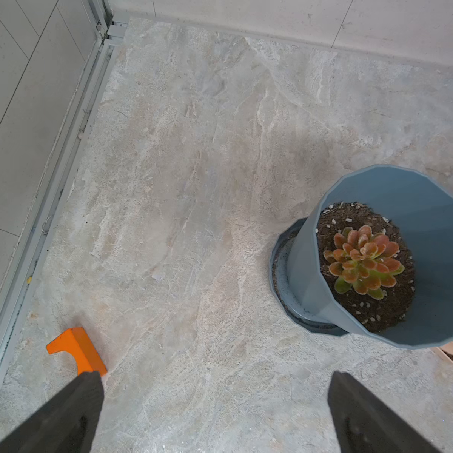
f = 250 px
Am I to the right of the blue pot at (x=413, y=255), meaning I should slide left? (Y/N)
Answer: N.
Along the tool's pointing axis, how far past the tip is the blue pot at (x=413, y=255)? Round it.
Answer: 16 cm.
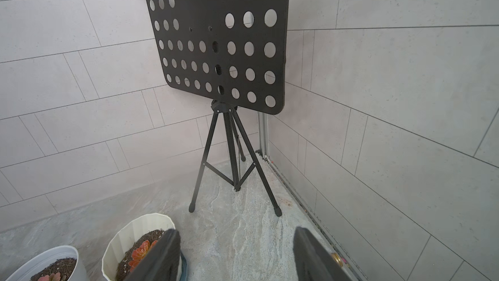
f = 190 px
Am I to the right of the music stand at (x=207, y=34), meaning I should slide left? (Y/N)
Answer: Y.
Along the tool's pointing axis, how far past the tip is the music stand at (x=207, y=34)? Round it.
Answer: 38 cm.
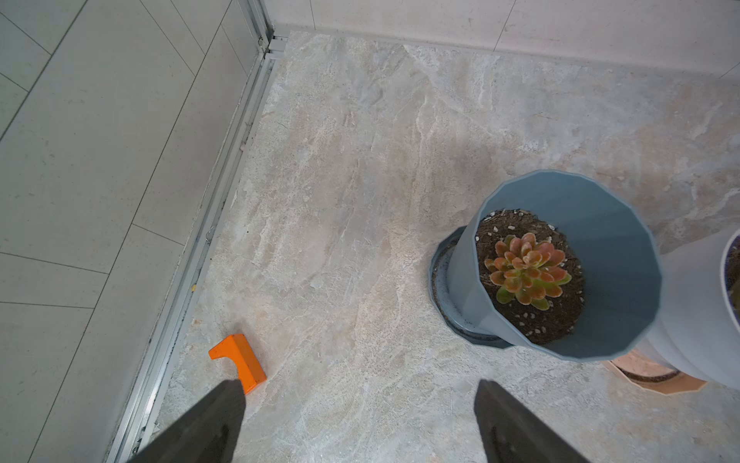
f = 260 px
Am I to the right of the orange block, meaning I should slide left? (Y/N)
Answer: Y.
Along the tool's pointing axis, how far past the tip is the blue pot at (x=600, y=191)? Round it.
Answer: 15 cm.
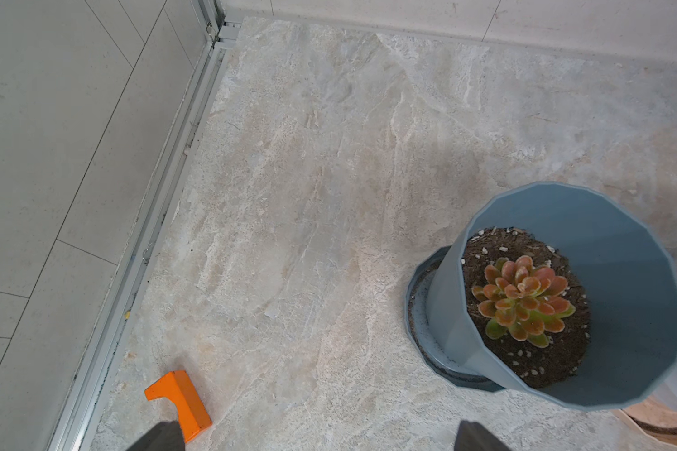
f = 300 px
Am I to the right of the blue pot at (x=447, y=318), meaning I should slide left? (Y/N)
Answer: N.
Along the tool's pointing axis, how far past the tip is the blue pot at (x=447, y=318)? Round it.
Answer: 12 cm.
